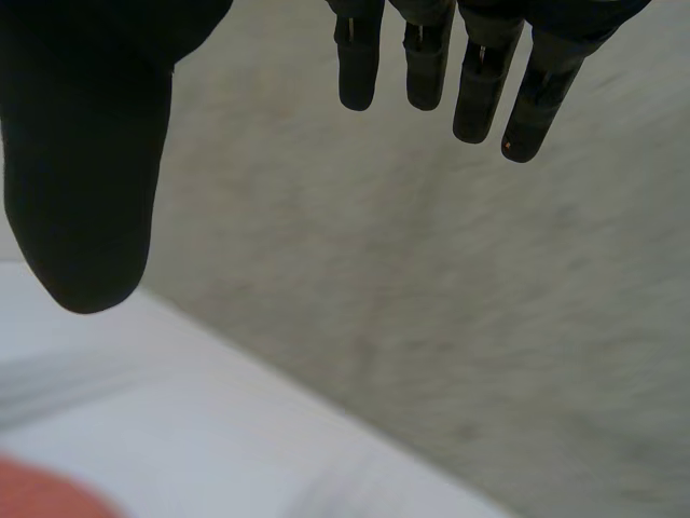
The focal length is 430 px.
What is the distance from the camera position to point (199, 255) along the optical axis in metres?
0.772

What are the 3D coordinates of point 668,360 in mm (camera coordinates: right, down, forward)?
(397, 128, 510)

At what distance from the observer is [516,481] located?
22.49 inches

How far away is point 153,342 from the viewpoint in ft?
2.101

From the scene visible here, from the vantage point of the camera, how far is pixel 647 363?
1.699ft

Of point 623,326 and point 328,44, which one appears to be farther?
point 328,44

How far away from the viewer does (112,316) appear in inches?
26.19

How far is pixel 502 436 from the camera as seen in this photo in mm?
579

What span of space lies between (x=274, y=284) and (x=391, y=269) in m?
0.204

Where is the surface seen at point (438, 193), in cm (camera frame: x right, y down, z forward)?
(14.0, -8.9, 61.4)

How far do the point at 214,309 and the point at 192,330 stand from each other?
0.052 m

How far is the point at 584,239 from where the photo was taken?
1.785ft

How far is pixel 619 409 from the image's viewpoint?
0.528m

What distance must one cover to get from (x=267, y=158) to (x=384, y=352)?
372mm

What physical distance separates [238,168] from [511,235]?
0.459 metres

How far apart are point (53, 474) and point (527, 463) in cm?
54.7

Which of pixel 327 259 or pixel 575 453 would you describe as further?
pixel 327 259

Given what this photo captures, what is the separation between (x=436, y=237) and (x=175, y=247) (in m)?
0.482

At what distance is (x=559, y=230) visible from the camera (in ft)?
1.822

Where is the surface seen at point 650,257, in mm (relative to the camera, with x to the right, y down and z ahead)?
(381, 2, 518)
